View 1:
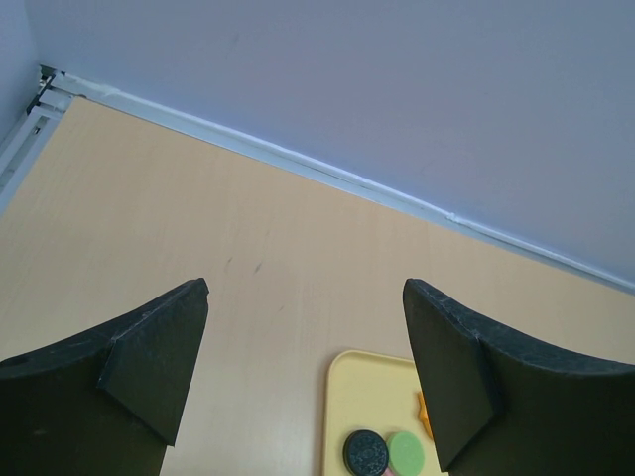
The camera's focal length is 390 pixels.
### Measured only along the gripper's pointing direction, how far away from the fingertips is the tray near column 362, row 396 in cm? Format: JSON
{"value_cm": 5.5}

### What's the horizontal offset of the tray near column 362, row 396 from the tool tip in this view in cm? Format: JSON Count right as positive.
{"right_cm": 5.3}

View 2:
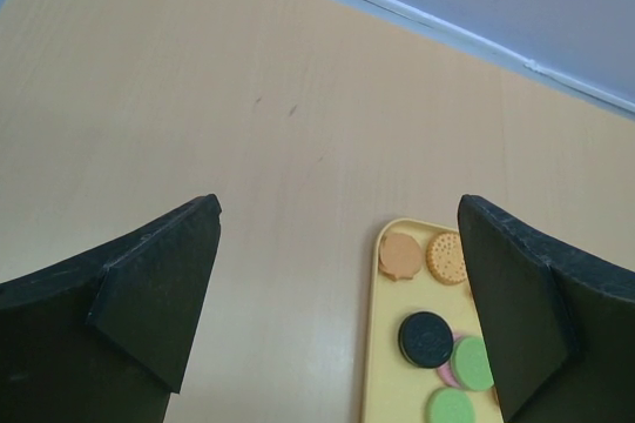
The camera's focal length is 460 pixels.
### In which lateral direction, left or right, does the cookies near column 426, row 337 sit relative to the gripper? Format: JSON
{"value": "right"}

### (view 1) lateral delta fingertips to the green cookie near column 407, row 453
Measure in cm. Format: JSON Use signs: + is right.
{"right_cm": 9.8}

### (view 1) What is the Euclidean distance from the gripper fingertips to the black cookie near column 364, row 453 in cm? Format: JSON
{"value_cm": 31.3}

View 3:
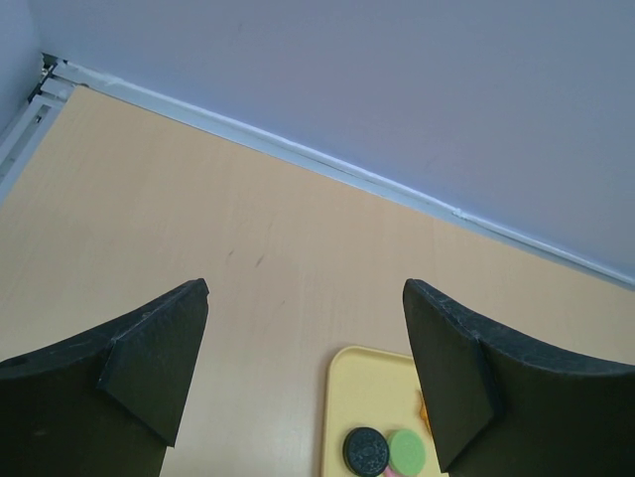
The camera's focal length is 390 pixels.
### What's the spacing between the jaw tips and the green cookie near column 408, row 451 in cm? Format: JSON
{"value_cm": 33.4}

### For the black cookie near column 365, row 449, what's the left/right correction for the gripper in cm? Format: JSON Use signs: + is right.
{"right_cm": 5.1}

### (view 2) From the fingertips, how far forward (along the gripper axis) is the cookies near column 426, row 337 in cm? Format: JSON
{"value_cm": 4.1}

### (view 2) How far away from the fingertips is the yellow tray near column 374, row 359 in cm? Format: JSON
{"value_cm": 27.5}

